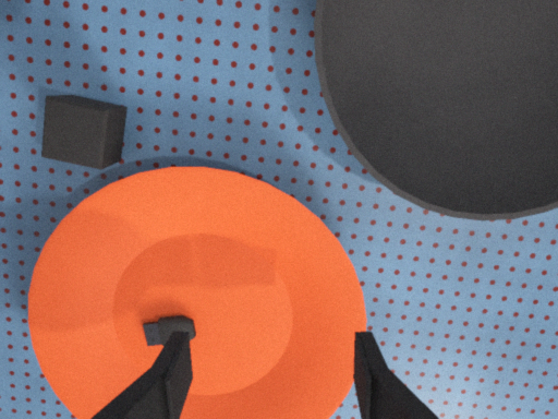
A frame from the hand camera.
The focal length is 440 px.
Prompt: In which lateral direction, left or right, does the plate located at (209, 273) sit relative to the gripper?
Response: Left

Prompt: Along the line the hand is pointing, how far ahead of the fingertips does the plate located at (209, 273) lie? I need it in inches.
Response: 3.0 in

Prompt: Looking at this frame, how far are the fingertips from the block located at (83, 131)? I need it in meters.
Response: 0.132 m

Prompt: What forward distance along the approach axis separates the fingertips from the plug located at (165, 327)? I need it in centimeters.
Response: 6.9 cm

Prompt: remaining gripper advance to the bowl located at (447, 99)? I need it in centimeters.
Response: 8.3 cm

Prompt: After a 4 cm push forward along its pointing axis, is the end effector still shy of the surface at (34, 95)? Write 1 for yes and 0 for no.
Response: 1

